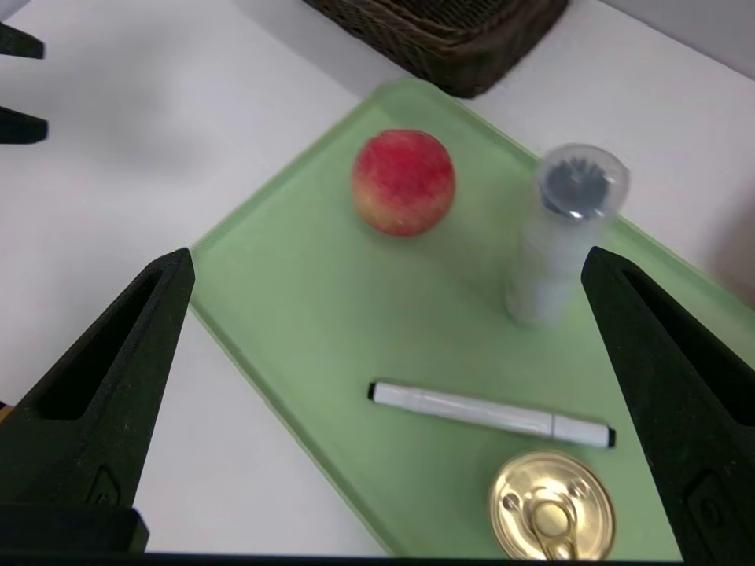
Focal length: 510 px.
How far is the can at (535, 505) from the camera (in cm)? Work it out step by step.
Physical size ~ 6.5 cm
Edge pixels: (488, 505), (612, 505)
Size in pixels = 612 - 488 = 124 px
Depth = focal length * physical size / size in pixels = 510 * 6.5 / 124 = 26.7 cm
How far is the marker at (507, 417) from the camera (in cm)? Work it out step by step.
Physical size ~ 15.1 cm
Edge pixels: (368, 391), (614, 438)
Size in pixels = sqrt((614 - 368)**2 + (438 - 391)**2) = 250 px
Depth = focal length * physical size / size in pixels = 510 * 15.1 / 250 = 30.8 cm
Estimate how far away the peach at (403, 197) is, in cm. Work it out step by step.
Physical size ~ 7.2 cm
Edge pixels: (403, 129), (403, 236)
Size in pixels = 236 - 129 = 107 px
Depth = focal length * physical size / size in pixels = 510 * 7.2 / 107 = 34.3 cm
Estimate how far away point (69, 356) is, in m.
0.08
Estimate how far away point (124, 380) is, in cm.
8.1
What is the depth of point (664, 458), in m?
0.09
